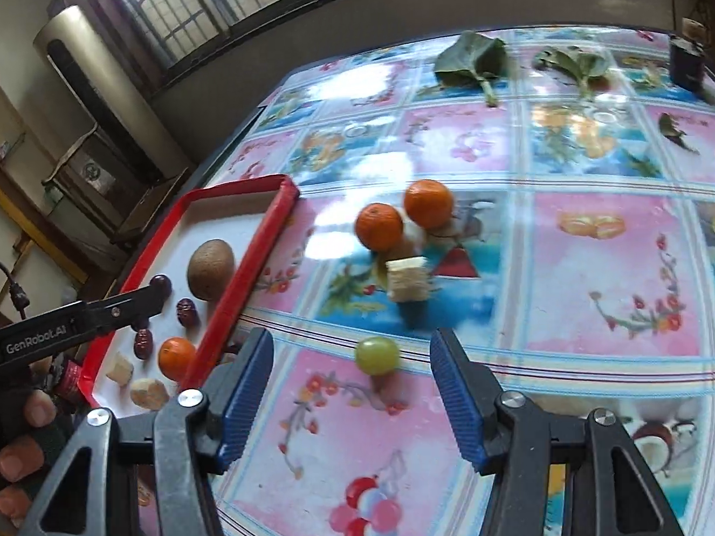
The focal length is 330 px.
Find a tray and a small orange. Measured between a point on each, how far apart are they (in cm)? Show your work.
Tray: pixel (244, 213), depth ≈ 36.4 cm
Small orange: pixel (379, 228), depth ≈ 23.1 cm
Gap in the image plane ≈ 14.3 cm
Depth gap = 36.4 - 23.1 = 13.3 cm
Straight-line distance = √(gap in the image plane² + depth gap²) = √(14.3² + 13.3²) = 19.5 cm
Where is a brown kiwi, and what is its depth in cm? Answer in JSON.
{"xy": [211, 264], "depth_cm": 26.9}
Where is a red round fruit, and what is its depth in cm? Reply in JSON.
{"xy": [364, 483], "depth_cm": 14.9}
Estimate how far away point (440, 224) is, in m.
0.23
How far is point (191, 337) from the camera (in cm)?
27.1
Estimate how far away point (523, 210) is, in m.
0.22
